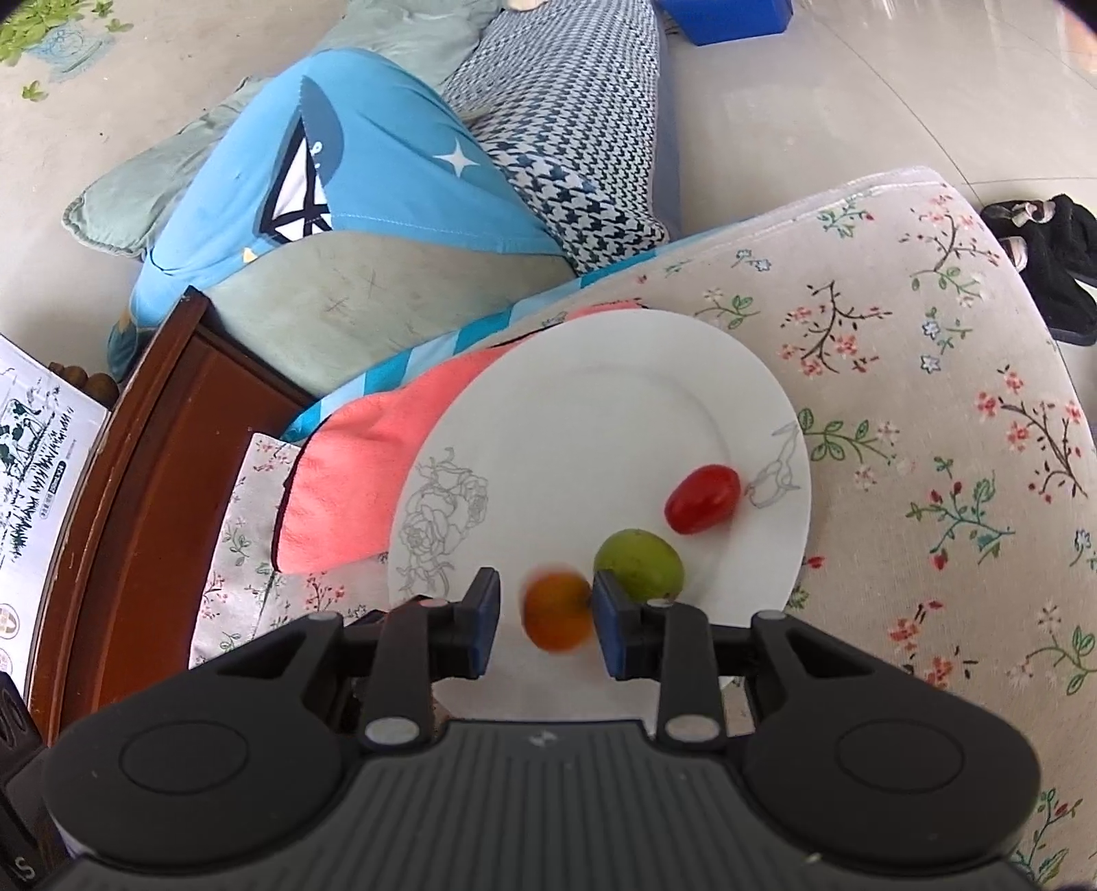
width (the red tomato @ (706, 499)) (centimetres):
2.1
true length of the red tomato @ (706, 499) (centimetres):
3.1
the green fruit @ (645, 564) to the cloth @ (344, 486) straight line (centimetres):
22.1
